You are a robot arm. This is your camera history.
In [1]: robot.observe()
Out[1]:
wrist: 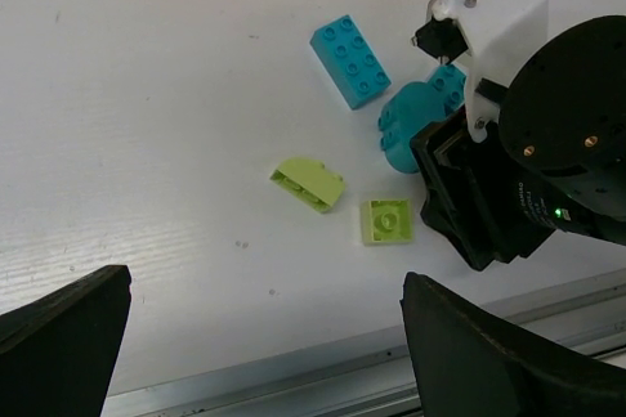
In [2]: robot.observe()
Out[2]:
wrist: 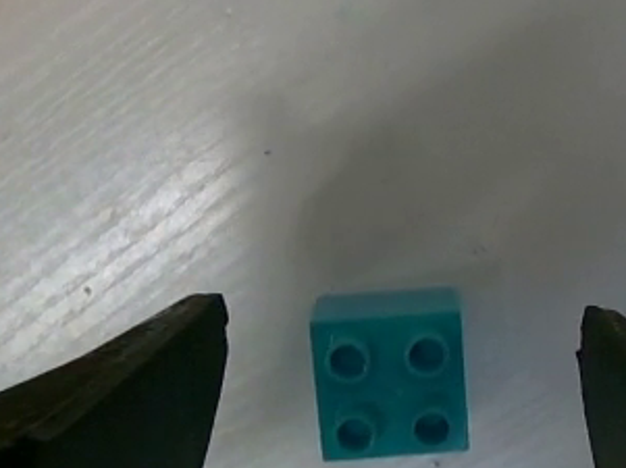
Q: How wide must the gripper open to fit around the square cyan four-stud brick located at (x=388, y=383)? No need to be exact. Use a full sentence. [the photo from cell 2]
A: The square cyan four-stud brick located at (x=388, y=383) has a width of 31 mm.
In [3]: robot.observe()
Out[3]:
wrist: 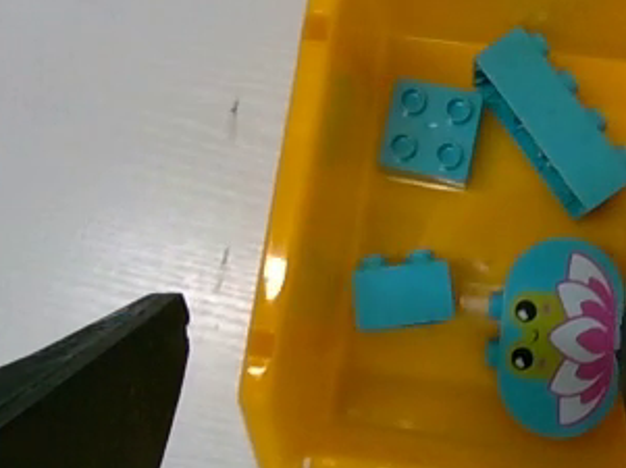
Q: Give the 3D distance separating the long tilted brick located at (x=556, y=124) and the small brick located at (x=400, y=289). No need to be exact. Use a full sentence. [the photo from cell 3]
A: The long tilted brick located at (x=556, y=124) and the small brick located at (x=400, y=289) sit about 74 mm from each other.
